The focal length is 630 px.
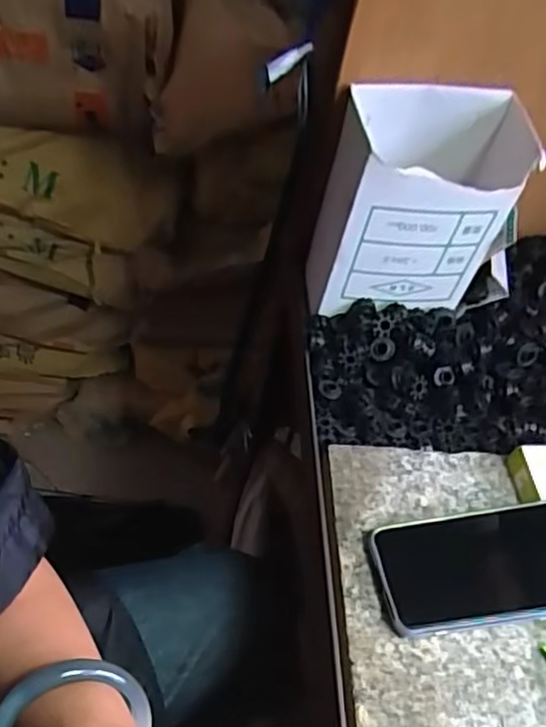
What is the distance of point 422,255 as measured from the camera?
21.58 inches

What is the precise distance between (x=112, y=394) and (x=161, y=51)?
27.06 inches

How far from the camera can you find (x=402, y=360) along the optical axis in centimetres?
54.3

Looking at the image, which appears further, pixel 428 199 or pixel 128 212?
pixel 128 212

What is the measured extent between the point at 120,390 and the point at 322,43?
979 mm

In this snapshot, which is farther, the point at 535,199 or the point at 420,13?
the point at 535,199

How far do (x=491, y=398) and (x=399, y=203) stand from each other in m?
0.17

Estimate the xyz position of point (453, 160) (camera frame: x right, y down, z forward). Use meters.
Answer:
(0.132, -0.145, 0.593)

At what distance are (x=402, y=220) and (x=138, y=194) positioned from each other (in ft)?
2.03

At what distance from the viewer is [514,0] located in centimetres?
53.0

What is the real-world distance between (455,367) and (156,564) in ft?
0.98

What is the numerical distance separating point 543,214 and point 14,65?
26.93 inches

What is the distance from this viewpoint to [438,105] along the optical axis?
0.55 metres

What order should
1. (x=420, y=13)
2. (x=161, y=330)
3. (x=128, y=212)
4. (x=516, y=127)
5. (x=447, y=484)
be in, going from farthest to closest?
(x=161, y=330) > (x=128, y=212) > (x=516, y=127) > (x=420, y=13) > (x=447, y=484)

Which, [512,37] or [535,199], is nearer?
[512,37]

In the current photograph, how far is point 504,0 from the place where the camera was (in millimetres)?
529

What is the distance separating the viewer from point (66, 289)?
1189 millimetres

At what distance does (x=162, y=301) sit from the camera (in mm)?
1268

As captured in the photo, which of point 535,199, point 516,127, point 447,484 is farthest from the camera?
point 535,199

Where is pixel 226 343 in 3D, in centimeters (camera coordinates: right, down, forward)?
(-10.6, -2.1, 131.0)

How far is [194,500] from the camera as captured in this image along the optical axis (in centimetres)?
132.3

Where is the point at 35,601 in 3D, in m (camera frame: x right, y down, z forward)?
(-0.115, 0.114, 0.273)

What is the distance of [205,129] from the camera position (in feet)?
3.08
